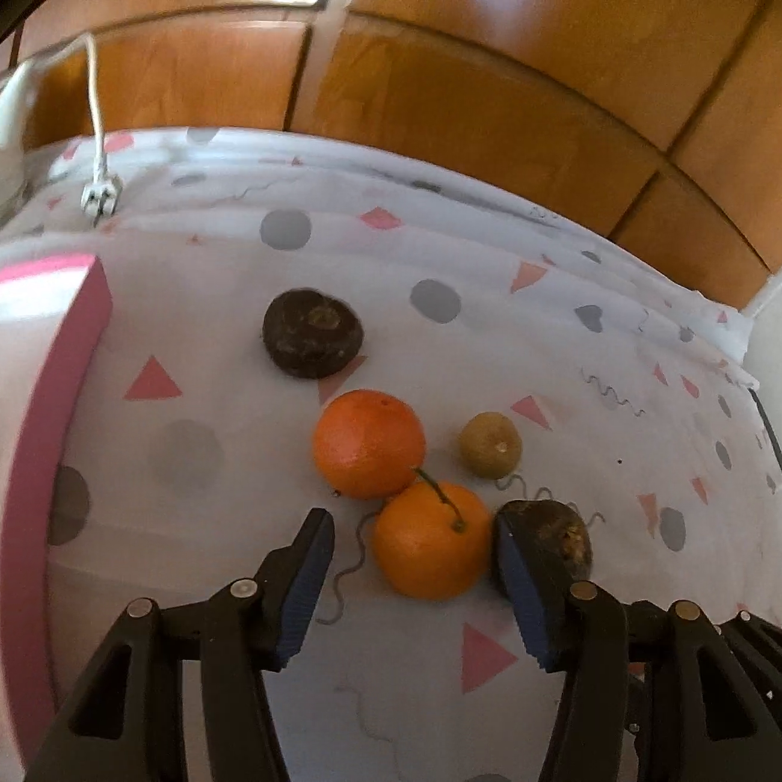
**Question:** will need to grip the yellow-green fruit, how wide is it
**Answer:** around 2.8 cm

